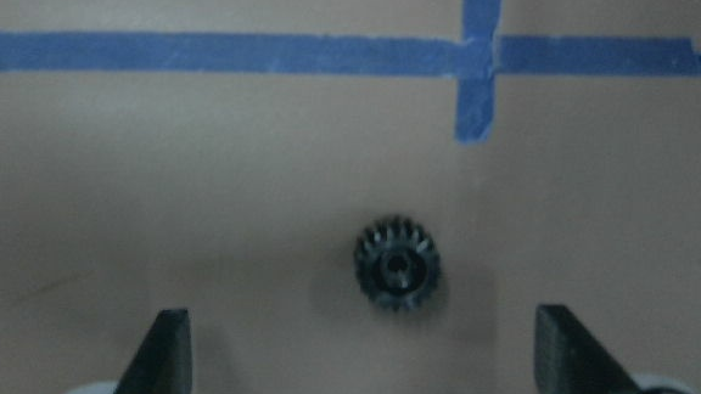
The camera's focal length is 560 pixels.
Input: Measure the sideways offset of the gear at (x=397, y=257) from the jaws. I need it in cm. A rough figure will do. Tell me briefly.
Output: I'd say 1 centimetre to the right.
